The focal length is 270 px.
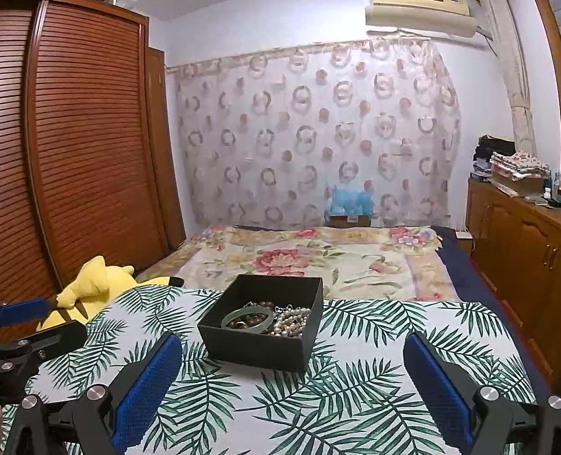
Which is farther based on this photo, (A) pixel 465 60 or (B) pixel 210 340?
(A) pixel 465 60

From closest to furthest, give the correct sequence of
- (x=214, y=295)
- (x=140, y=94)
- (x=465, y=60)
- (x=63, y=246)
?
(x=214, y=295), (x=63, y=246), (x=140, y=94), (x=465, y=60)

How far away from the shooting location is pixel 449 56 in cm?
154.0

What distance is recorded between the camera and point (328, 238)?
4.697ft

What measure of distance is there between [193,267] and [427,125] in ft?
6.144

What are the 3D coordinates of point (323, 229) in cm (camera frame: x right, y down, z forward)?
(24.0, 1.1, 153.8)

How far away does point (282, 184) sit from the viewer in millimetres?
2215

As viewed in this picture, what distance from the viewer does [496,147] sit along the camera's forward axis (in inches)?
57.49

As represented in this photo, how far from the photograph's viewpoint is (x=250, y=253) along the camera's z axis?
1.366m

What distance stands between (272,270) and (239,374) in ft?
2.889

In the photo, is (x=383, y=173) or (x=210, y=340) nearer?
(x=210, y=340)

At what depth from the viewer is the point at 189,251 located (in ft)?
4.515

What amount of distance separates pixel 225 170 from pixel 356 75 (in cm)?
131.8

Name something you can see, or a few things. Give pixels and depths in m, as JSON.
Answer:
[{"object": "box", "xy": [263, 346], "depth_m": 0.277}]

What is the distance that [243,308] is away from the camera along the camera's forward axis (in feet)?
1.235

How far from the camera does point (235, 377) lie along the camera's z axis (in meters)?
0.283

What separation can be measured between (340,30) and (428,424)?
2.379 meters

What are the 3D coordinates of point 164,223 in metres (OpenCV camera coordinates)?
(-0.666, -0.033, 1.486)
